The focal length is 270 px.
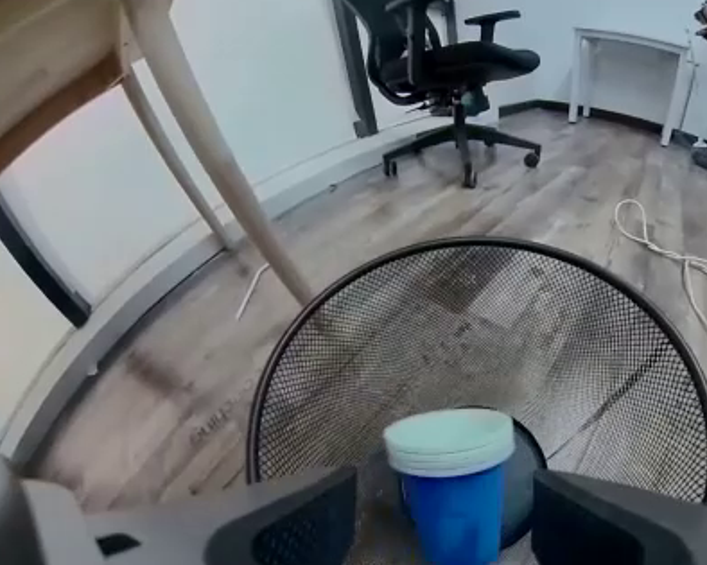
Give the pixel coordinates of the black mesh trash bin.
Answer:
(619, 356)

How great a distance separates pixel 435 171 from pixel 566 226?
65.1 centimetres

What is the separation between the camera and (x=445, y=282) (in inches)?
21.50

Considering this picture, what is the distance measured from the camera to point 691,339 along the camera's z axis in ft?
0.775

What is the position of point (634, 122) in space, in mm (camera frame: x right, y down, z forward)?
(2282, -1630, 1469)

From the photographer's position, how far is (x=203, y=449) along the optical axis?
1.429 feet

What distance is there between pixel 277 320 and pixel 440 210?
1.843 ft

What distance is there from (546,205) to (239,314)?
0.924 metres

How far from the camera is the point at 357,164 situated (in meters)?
1.320

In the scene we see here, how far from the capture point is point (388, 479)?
301 mm

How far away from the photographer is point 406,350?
0.446 m

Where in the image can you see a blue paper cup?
(453, 499)

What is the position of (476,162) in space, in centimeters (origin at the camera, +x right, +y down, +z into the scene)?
(51.3, -56.3, 111.4)

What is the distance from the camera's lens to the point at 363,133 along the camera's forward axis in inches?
63.37

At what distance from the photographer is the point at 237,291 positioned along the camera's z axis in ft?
2.622

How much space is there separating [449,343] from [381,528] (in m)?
0.301

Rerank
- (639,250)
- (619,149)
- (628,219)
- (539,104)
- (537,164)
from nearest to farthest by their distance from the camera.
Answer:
(639,250) < (628,219) < (537,164) < (619,149) < (539,104)

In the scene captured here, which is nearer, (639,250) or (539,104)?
(639,250)

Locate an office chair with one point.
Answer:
(440, 58)

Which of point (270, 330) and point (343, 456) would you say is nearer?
point (343, 456)
